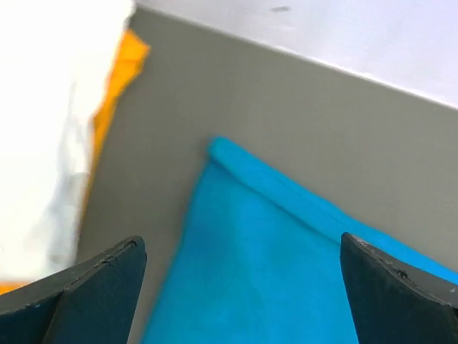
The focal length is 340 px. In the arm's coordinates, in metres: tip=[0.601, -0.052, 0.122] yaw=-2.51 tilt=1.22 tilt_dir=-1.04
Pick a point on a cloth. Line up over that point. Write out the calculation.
Cloth: pixel (250, 328)
Spot straight below the gripper: (209, 269)
Gap right in the picture: about 0.029 m
Gap up in the picture: about -0.038 m
Picture right, in the arm's axes = (cos(yaw), sin(yaw)) = (cos(-2.51), sin(-2.51)) = (-0.807, -0.590)
Picture up, in the arm's axes = (-sin(yaw), cos(yaw)) = (0.590, -0.807)
Move = gap right * picture right + gap up * picture up = 0.029 * (-0.807, -0.590) + (-0.038) * (0.590, -0.807) = (-0.046, 0.014) m
Target = tip + move = (0.601, -0.052) + (-0.046, 0.014) = (0.555, -0.038) m
Length of the move = sqrt((-0.046)^2 + 0.014^2) = 0.048 m
Already lined up (within 0.02 m)? 0.048 >= 0.02, so no
